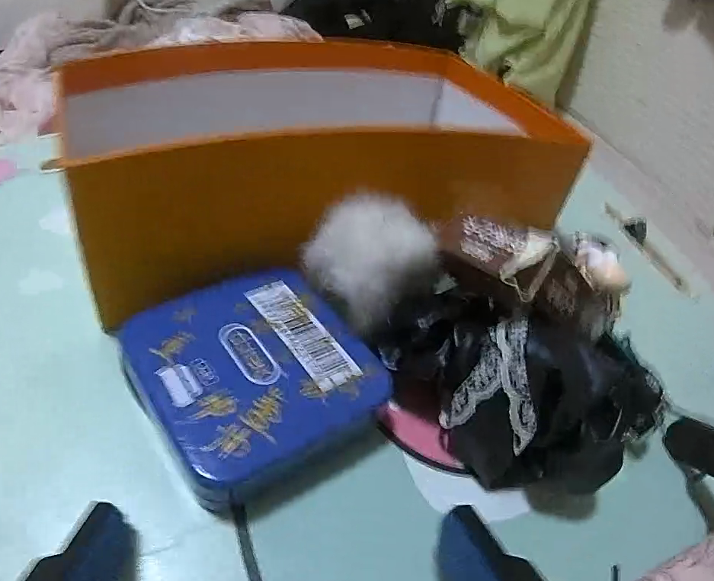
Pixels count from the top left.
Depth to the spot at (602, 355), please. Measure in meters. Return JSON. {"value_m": 0.125}
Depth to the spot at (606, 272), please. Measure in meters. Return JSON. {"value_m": 0.182}
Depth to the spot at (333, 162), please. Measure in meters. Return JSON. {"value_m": 0.144}
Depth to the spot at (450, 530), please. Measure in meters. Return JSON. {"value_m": 0.103}
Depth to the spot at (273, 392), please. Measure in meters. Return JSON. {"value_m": 0.120}
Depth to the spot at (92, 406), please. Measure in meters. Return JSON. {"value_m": 0.125}
